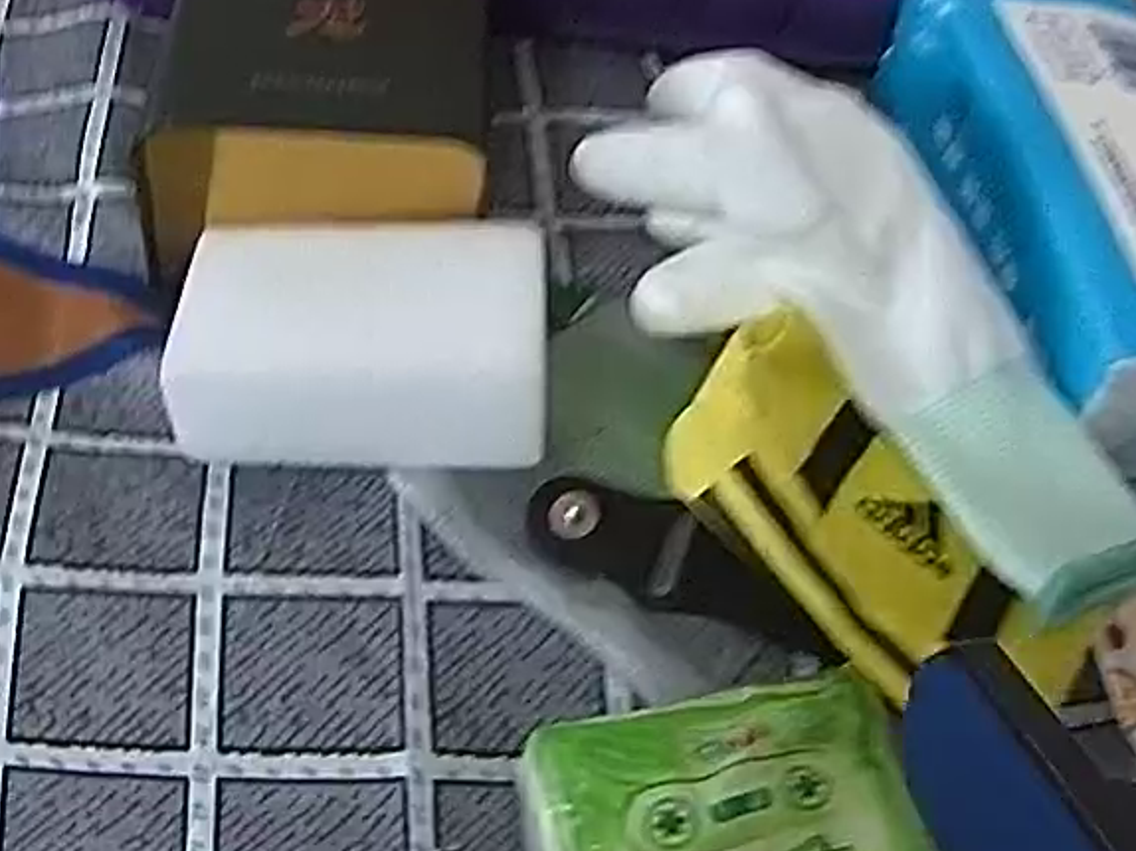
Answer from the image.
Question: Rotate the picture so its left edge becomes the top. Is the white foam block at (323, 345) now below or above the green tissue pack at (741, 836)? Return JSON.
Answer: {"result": "above"}

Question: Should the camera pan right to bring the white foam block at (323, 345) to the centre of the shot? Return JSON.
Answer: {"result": "no"}

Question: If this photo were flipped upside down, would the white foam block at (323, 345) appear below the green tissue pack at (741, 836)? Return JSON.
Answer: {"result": "yes"}

